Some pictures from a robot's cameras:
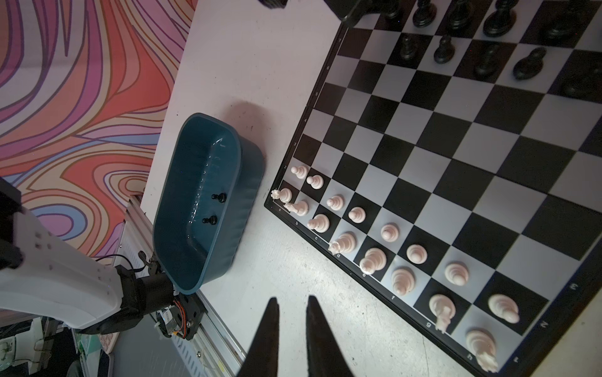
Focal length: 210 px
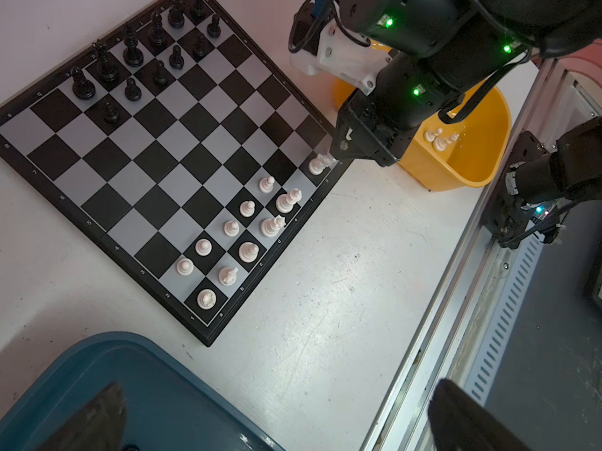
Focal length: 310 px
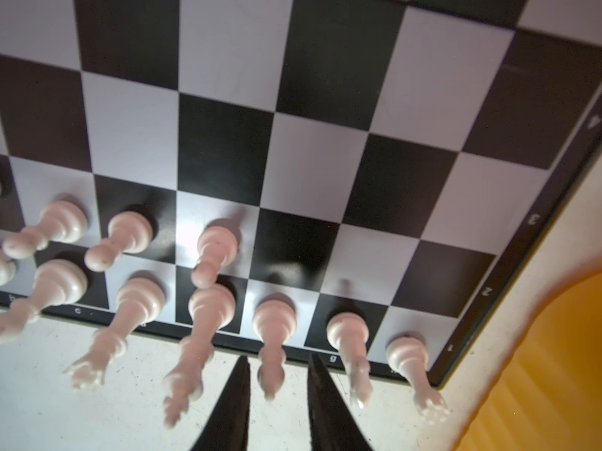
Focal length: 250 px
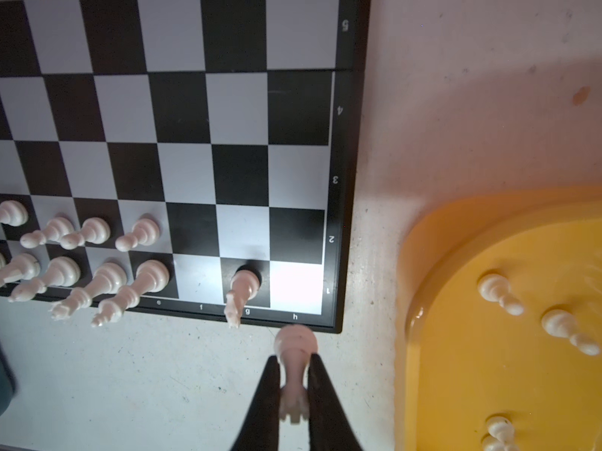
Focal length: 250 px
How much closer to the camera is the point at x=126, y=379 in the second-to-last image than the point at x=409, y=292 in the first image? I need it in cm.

3.7

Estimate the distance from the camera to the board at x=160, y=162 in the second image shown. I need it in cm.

31.3

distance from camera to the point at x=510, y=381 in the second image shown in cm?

45.8

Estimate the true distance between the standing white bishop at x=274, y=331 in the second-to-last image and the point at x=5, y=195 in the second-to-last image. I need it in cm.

11.8

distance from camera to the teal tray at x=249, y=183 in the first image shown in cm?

30.3

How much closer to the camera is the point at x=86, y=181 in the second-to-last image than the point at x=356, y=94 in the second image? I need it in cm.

19.4

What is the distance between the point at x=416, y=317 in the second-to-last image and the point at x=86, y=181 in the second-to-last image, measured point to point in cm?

14.7

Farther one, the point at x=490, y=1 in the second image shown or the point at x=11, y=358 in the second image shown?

point at x=11, y=358 in the second image shown

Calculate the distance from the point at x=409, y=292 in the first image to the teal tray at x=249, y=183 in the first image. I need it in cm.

22.2

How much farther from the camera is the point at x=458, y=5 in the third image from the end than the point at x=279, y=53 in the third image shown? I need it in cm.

11.6

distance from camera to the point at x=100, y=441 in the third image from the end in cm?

7.9

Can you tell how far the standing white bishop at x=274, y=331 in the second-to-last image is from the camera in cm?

10.2

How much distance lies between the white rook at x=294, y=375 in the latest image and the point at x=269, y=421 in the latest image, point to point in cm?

2.5

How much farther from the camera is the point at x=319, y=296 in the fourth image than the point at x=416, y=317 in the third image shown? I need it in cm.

3.8

